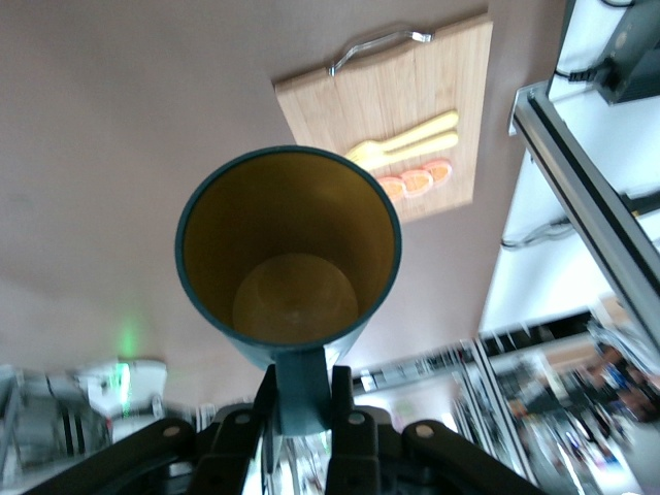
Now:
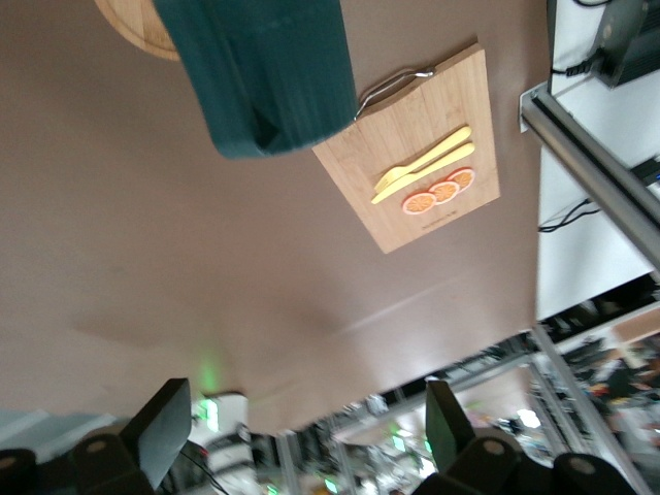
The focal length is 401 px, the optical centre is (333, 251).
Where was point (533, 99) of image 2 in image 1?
[529, 99]
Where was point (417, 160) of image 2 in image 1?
[394, 138]
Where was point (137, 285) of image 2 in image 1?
[45, 221]
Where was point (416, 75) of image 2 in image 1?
[411, 37]
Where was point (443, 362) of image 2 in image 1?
[380, 360]
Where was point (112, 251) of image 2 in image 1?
[13, 172]
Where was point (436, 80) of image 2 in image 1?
[433, 48]
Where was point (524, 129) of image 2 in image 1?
[512, 131]
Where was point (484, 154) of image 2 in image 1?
[466, 149]
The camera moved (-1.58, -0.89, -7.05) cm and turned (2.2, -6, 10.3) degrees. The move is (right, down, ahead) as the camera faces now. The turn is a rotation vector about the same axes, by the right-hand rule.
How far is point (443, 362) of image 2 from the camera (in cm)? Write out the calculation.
Same point in image 1: (380, 360)
Lens distortion: small
With the camera's turn undone = (380, 360) rotated by (-2.2, 6, -10.3) degrees = (445, 365)
Parallax in y = 365 - 362 = 3 px, too small to triangulate
Depth ≈ 162.0 cm
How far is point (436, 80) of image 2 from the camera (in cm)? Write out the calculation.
Same point in image 1: (433, 48)
Lens distortion: small
With the camera's turn undone = (433, 48) rotated by (-2.2, 6, -10.3) degrees = (439, 43)
Parallax in y = 43 - 80 = -37 px
Pixels from centre = 43 - 251 = -208 px
Depth = (focal length × move down - pixels from centre × move ahead) / parallax = (401 × (-0.89) - (-208) × (-7.05)) / (-37) = (-356.89 - 1466.4) / (-37) = -1823.29 / (-37) = 49.3 cm
